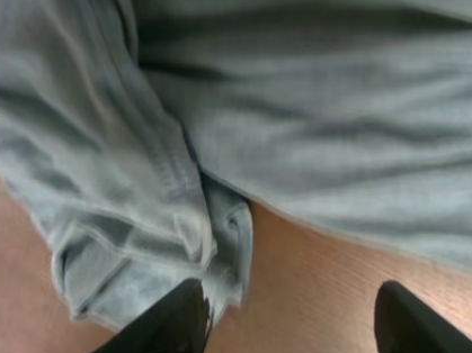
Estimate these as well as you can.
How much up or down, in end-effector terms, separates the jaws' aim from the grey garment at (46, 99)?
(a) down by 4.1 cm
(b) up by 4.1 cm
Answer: (b)
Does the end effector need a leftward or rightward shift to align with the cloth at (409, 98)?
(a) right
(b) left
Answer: (a)
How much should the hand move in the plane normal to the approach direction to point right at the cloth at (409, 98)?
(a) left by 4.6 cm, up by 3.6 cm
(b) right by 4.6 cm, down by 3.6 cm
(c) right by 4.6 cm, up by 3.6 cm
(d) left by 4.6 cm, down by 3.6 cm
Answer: (c)
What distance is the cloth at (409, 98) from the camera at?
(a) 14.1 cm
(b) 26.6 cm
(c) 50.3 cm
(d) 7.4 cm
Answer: (a)
